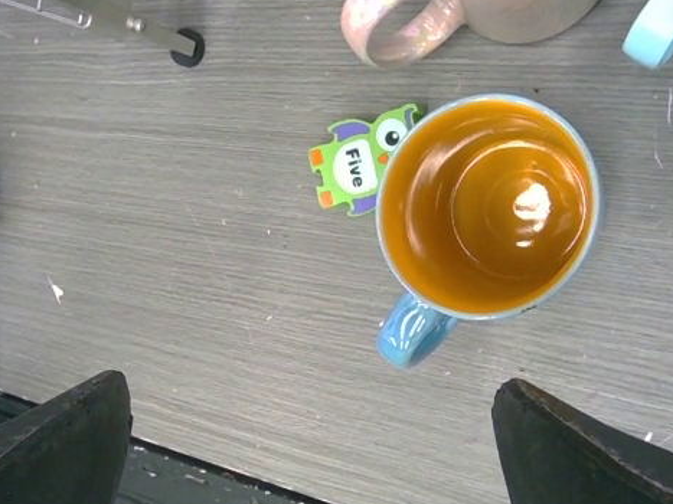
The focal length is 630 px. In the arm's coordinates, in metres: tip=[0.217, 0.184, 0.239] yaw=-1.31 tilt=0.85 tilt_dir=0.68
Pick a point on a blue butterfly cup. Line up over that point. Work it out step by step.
Blue butterfly cup: at (417, 327)
Spot straight below the gripper: (445, 324)
Offset right in the image ≈ -0.011 m
Offset up in the image ≈ -0.001 m
Image right, in the arm's axes = (cos(yaw), sin(yaw)) = (cos(-1.31), sin(-1.31)) = (0.258, -0.966)
Image up, in the arm's axes = (-sin(yaw), cos(yaw)) = (0.966, 0.258)
Move = offset right * image right + offset up * image up = -0.011 * (0.258, -0.966) + (-0.001) * (0.966, 0.258) = (-0.004, 0.010) m
Goal = tip + move = (0.217, 0.184) + (-0.004, 0.010) = (0.213, 0.194) m
Length of the move = sqrt((-0.004)^2 + 0.010^2) = 0.011 m
Already lined up (within 0.02 m)? 0.011 < 0.02, so yes
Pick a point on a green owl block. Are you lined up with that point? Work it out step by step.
Green owl block: at (349, 159)
Spot straight below the gripper: (445, 324)
Offset right in the image ≈ -0.075 m
Offset up in the image ≈ 0.083 m
Image right, in the arm's axes = (cos(yaw), sin(yaw)) = (cos(-1.31), sin(-1.31)) = (0.258, -0.966)
Image up, in the arm's axes = (-sin(yaw), cos(yaw)) = (0.966, 0.258)
Move = offset right * image right + offset up * image up = -0.075 * (0.258, -0.966) + 0.083 * (0.966, 0.258) = (0.061, 0.094) m
Goal = tip + move = (0.217, 0.184) + (0.061, 0.094) = (0.278, 0.278) m
Length of the move = sqrt(0.061^2 + 0.094^2) = 0.112 m
Lined up (within 0.02 m)? 0.112 >= 0.02, so no
